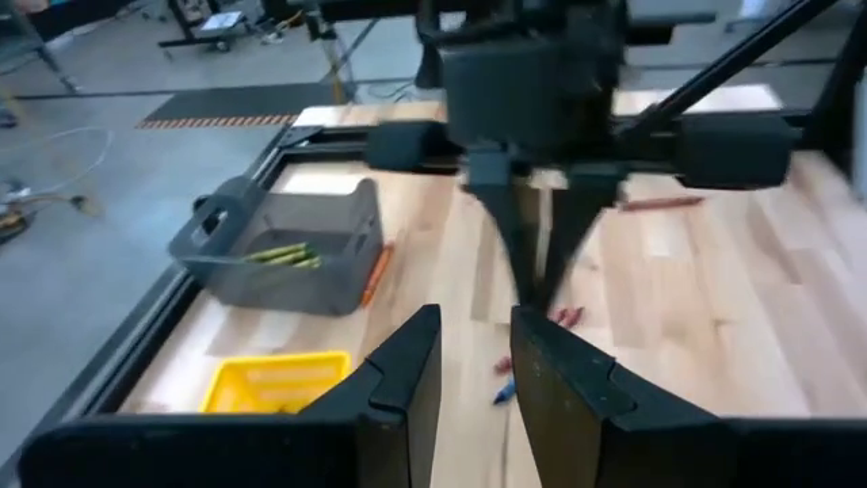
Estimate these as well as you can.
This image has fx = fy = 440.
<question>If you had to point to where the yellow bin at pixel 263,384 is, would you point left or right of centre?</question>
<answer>left</answer>
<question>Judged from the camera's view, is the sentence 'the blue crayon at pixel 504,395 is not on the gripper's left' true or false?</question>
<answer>true</answer>
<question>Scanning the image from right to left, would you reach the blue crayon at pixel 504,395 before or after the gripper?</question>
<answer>before</answer>
